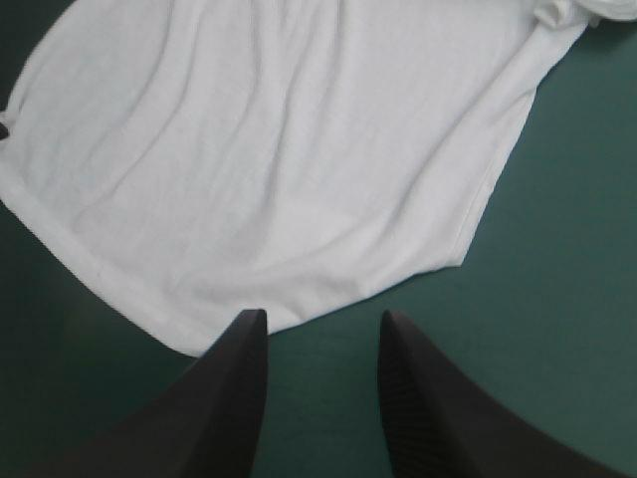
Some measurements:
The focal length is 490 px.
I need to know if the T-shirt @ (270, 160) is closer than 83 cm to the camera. yep
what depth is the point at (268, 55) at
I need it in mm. I'd say 413 mm.
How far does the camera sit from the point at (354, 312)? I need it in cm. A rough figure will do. 34 cm, roughly.
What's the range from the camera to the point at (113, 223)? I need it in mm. 388 mm from the camera.
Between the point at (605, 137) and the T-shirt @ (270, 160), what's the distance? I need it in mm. ~244 mm
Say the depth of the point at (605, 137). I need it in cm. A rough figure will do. Around 35 cm.
